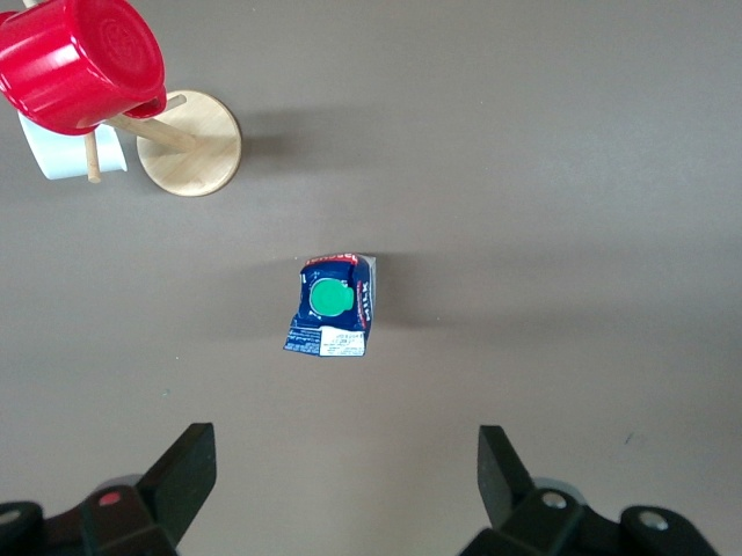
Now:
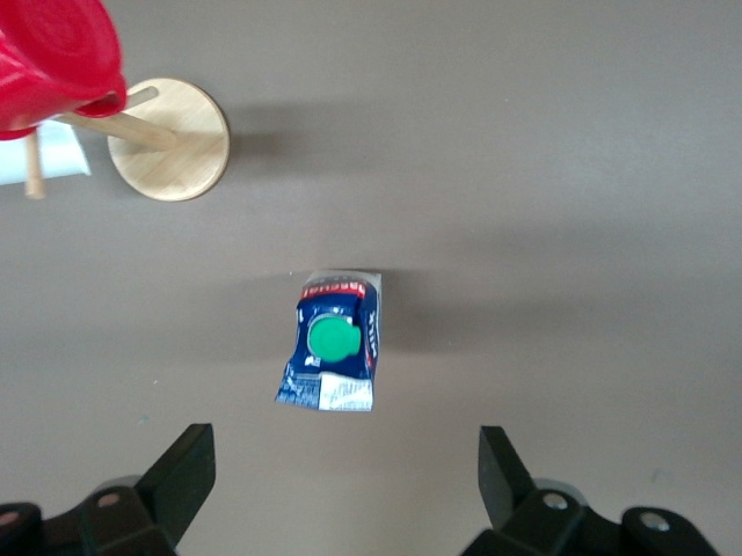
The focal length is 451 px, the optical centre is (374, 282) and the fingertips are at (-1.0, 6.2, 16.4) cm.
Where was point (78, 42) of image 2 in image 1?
[133, 55]
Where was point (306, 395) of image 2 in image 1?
[309, 344]
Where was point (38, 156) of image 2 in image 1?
[96, 150]
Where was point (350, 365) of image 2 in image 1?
[346, 319]
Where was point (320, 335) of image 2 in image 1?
[320, 294]
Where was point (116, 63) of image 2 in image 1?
[160, 71]
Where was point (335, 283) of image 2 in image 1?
[333, 255]
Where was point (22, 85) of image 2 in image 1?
[95, 90]
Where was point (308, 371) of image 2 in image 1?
[311, 324]
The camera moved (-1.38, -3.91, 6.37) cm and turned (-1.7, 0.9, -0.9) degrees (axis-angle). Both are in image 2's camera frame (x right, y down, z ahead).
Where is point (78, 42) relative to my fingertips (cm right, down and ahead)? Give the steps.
In image 1: (133, 55)
Lens distortion: small
With the camera's turn undone = (133, 55) rotated by (1.7, -0.9, 0.9) degrees = (124, 32)
Parallax in x = 124 - 78 = 46 px
Pixels from centre = 124 - 374 = -250 px
Depth = (focal length * move right - pixels from centre * move ahead) / parallax = (451 * (-1.38) - (-250) * 6.37) / 46 = (-622.38 - (-1592.5)) / 46 = 970.12 / 46 = 21.1 cm
Right of the camera ≈ -14.1 cm
Down from the camera ≈ -11.5 cm
Offset = (right, down, depth) - fingertips = (-14.1, -11.5, 21.1) - (-1.0, 6.2, 16.4) = (-13.1, -17.7, 4.7) cm
Would the fingertips close on that exact spot? no
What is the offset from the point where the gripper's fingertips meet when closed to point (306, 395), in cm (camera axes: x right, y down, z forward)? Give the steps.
In image 1: (309, 344)
Lens distortion: small
With the camera's turn undone = (309, 344) rotated by (1.7, -0.9, 0.9) degrees = (301, 329)
Parallax in y = 329 - 395 = -66 px
Pixels from centre = 329 - 282 = 47 px
Depth = (focal length * move down - pixels from centre * move ahead) / parallax = (451 * (-3.91) - 47 * 6.37) / (-66) = (-1763.41 - 299.39) / (-66) = -2062.8 / (-66) = 31.3 cm
Right of the camera = (x - centre x) * depth / focal length = (306 - 374) * 31.3 / 451 = -4.7 cm
Down from the camera = (y - centre y) * depth / focal length = (395 - 282) * 31.3 / 451 = 7.8 cm
Offset = (right, down, depth) - fingertips = (-4.7, 7.8, 31.3) - (-1.0, 6.2, 16.4) = (-3.7, 1.6, 14.9) cm
Would the fingertips close on that exact spot? no
